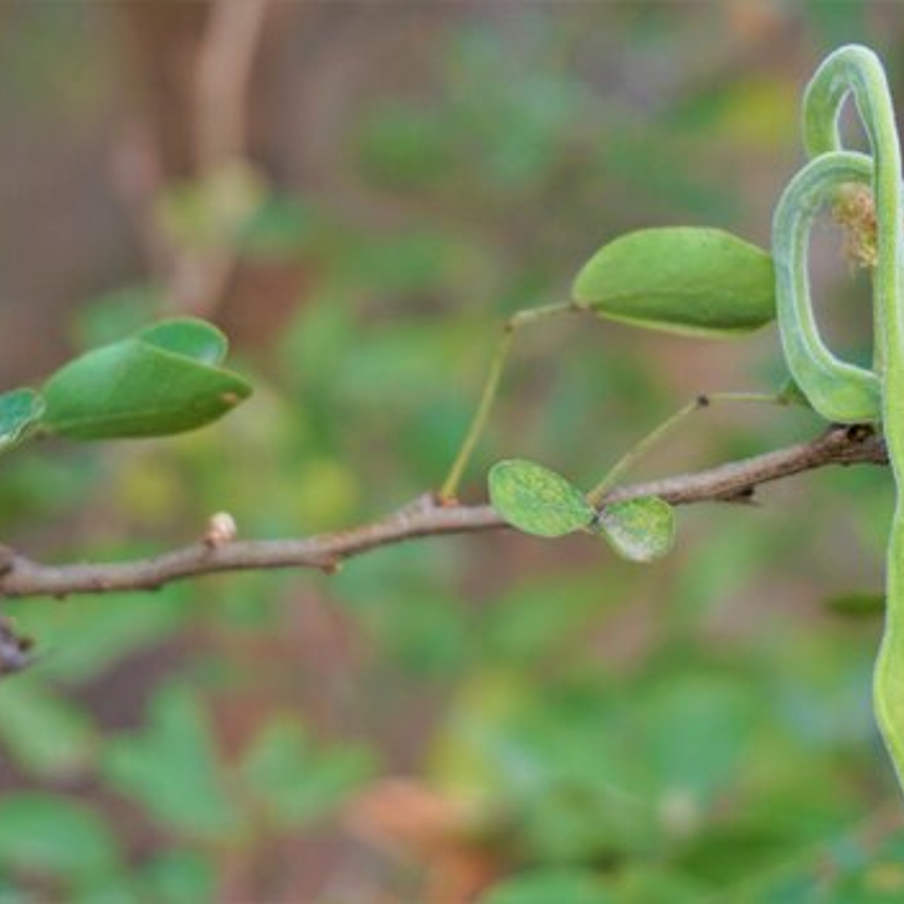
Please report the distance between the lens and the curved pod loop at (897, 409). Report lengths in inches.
12.2 inches
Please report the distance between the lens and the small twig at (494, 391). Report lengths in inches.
15.4 inches
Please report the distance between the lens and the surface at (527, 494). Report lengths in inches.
13.3 inches
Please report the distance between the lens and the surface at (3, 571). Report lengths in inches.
14.1 inches
